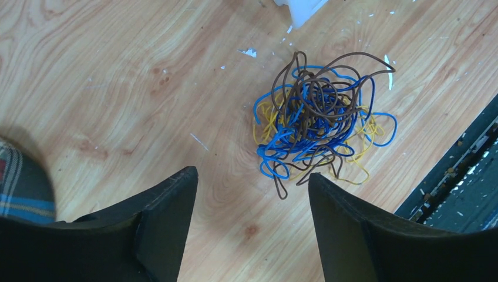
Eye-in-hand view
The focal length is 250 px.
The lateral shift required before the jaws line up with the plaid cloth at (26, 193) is 188 millimeters to the left.
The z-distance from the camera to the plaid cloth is 208 millimeters.
